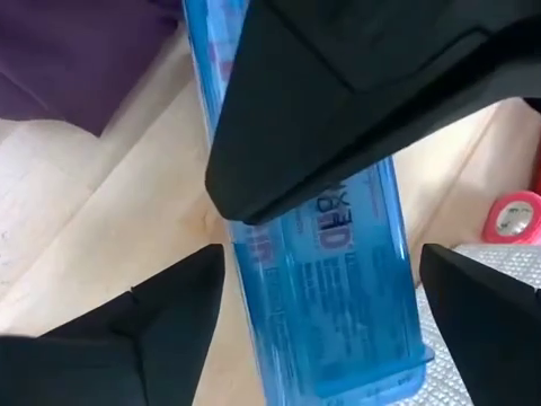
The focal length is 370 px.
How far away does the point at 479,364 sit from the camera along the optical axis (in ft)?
0.25

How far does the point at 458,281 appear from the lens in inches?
3.31

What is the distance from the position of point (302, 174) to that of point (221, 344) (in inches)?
6.74

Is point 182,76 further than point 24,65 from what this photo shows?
Yes

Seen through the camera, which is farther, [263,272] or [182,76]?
[182,76]

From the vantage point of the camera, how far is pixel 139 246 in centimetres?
20.5

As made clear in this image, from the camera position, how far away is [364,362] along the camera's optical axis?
98 mm

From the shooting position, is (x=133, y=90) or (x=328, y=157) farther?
(x=133, y=90)

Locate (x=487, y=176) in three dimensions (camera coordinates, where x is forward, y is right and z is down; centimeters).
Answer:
(28.1, 17.5, -2.1)

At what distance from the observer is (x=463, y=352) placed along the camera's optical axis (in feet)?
0.27

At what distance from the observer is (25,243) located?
0.623 feet

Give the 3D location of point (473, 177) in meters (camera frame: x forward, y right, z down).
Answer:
(0.277, 0.161, -0.020)

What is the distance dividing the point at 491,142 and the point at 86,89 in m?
0.28

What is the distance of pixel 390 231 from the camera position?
99 millimetres

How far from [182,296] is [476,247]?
26.4 cm

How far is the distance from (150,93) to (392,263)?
0.17 m

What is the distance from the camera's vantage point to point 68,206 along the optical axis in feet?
0.64
